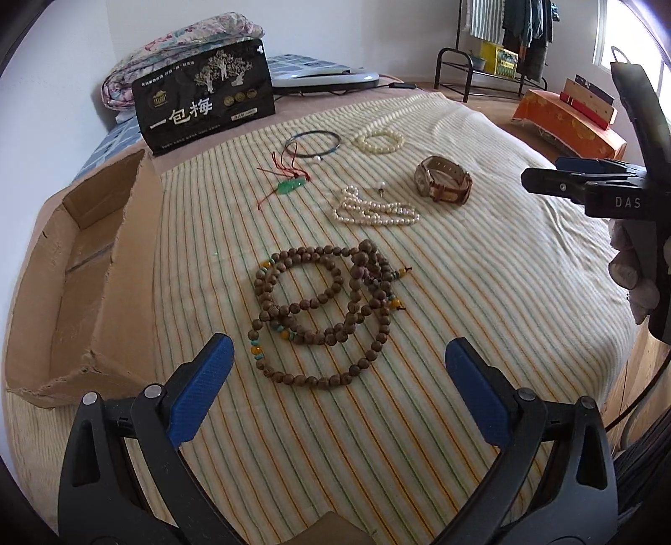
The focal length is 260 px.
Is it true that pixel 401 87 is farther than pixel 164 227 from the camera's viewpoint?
Yes

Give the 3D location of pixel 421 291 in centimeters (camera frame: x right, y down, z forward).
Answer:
(5.8, 1.8, 17.0)

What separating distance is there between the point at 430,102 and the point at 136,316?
1.746 feet

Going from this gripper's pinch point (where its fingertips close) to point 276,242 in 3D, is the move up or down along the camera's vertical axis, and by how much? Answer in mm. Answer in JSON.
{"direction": "up", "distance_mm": 53}

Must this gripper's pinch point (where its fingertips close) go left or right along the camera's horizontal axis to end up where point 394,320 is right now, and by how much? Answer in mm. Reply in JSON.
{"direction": "right", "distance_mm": 37}

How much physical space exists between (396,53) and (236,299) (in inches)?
84.38

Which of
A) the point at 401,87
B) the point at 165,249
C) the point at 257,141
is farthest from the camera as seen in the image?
the point at 401,87

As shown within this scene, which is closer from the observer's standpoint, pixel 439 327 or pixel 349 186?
pixel 439 327

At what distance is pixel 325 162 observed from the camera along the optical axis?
0.27 meters

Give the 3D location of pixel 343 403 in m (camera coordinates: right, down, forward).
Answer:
(0.004, 0.077, 0.129)

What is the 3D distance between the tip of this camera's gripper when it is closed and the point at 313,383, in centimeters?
3.4

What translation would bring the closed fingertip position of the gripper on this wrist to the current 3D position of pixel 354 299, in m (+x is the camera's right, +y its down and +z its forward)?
(0.012, -0.012, 0.038)

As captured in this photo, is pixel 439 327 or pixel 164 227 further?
pixel 164 227

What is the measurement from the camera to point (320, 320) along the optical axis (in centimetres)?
16.1

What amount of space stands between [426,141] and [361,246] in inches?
8.28

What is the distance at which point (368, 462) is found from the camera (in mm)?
108

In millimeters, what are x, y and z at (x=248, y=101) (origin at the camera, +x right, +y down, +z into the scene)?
(-146, -272, 352)

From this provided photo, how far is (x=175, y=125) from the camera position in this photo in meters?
0.32

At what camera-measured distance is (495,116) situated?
1.28 metres

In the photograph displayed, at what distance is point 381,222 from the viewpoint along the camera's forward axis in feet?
0.68

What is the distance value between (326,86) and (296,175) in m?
0.31

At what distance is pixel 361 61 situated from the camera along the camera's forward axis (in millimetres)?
1434

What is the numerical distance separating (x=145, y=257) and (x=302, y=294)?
0.14 metres

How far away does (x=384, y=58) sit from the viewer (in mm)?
1460

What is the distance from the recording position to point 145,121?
0.29 m

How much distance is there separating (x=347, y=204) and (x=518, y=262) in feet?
0.52

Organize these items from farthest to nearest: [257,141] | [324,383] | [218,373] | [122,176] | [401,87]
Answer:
[401,87] > [257,141] > [122,176] > [324,383] > [218,373]
